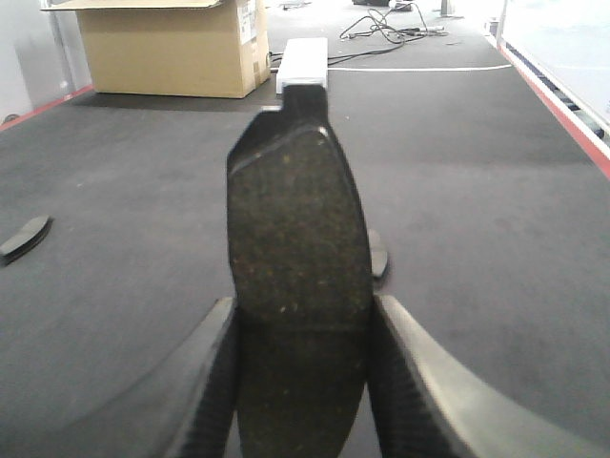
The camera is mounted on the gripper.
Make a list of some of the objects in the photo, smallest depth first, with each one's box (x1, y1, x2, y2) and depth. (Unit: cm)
1. cardboard box: [46, 0, 270, 98]; 123.9 cm
2. white box: [276, 37, 328, 94]; 143.4 cm
3. black cable: [270, 3, 446, 66]; 197.6 cm

